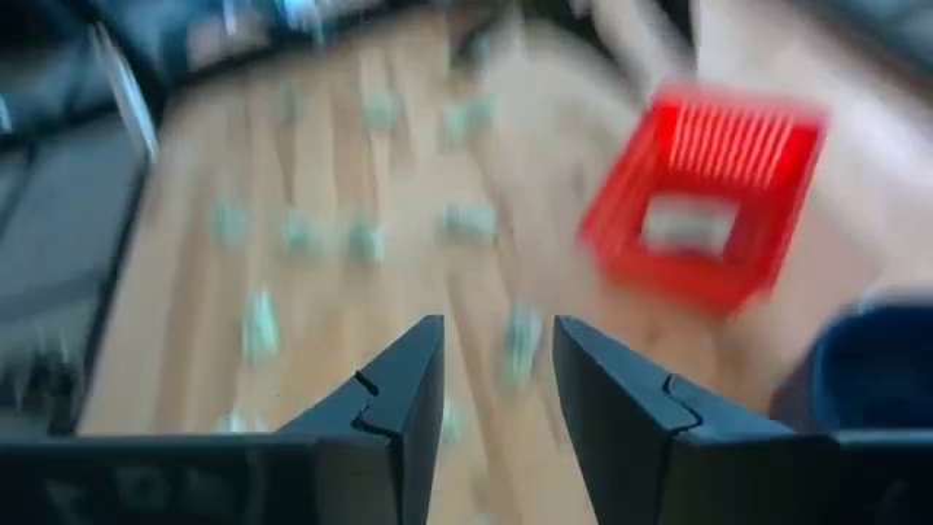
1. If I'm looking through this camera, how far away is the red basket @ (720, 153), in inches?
14
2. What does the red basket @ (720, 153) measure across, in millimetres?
113
